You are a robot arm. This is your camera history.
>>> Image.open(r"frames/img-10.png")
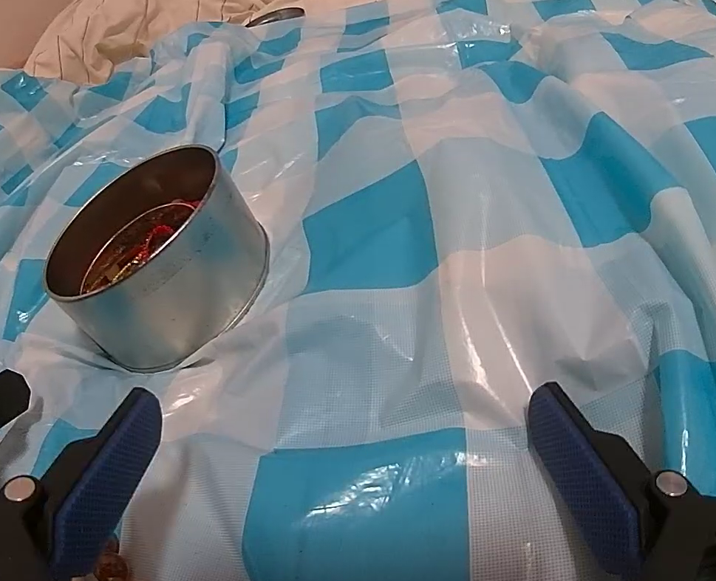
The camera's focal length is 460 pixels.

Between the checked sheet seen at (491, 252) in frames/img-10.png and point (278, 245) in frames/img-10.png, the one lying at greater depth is point (278, 245) in frames/img-10.png.
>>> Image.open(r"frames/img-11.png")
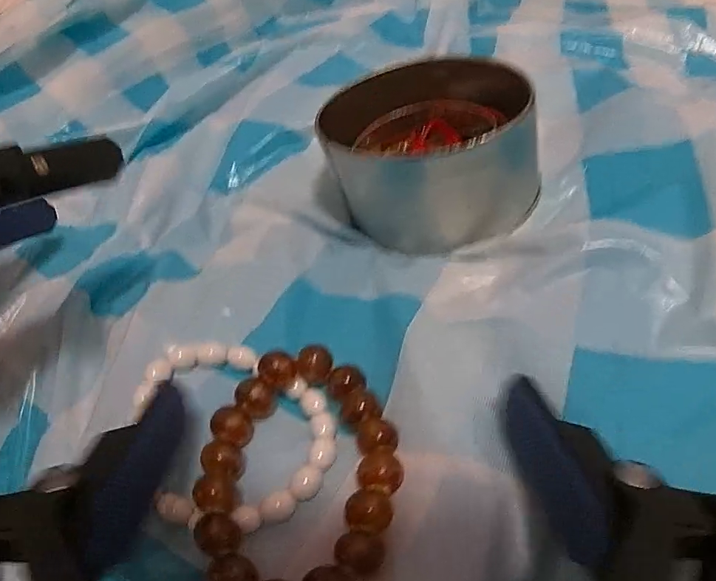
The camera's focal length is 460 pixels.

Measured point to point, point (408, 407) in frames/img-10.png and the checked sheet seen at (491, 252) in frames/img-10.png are 5.5cm apart.
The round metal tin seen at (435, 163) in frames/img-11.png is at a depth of 15.7cm.
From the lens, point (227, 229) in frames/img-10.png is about 17.5cm away.
